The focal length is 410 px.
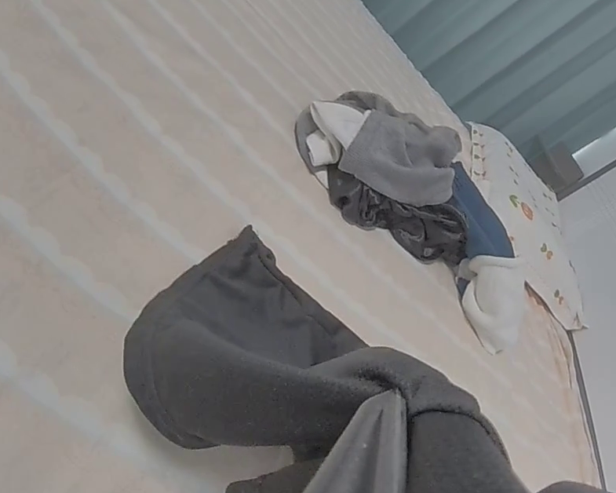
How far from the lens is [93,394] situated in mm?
239

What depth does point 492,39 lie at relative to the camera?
139.7cm

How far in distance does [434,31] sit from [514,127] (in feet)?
1.834

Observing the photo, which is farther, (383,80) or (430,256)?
(383,80)

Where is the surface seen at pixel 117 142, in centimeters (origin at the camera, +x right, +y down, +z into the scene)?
(-16.4, -8.3, 33.4)

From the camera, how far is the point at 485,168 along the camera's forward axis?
3.400 ft

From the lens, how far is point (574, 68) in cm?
133.7

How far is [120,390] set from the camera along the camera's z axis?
0.824 ft

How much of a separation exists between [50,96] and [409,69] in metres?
1.149

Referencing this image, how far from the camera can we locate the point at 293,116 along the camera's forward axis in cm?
54.7

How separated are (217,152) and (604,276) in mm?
1026

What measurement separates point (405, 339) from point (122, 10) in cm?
49.6

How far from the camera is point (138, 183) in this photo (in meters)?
0.333

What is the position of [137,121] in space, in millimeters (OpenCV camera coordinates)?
(-158, -108, 358)

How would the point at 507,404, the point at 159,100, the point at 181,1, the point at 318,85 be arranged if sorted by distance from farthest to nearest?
the point at 318,85 → the point at 507,404 → the point at 181,1 → the point at 159,100

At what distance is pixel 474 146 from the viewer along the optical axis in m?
1.176

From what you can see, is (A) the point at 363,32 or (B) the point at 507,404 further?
(A) the point at 363,32

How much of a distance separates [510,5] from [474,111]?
1.585ft

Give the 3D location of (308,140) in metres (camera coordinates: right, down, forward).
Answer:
(-0.002, -0.133, 0.510)

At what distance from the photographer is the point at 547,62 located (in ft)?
4.486

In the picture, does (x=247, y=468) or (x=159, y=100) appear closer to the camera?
(x=247, y=468)

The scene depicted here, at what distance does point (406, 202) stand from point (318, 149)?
0.137m

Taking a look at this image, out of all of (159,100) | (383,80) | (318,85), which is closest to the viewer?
(159,100)
